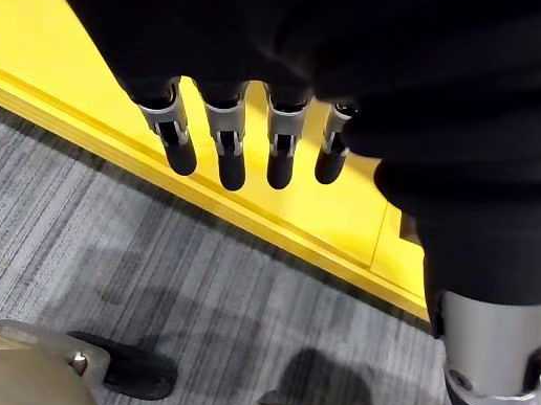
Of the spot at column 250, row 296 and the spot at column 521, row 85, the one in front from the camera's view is the spot at column 521, row 85.
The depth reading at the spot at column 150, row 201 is 573 mm.
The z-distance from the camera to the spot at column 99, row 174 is 563 mm.
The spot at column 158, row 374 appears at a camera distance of 494 mm.
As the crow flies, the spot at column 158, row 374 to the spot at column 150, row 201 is 284 mm.
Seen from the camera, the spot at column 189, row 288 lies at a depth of 549 mm.
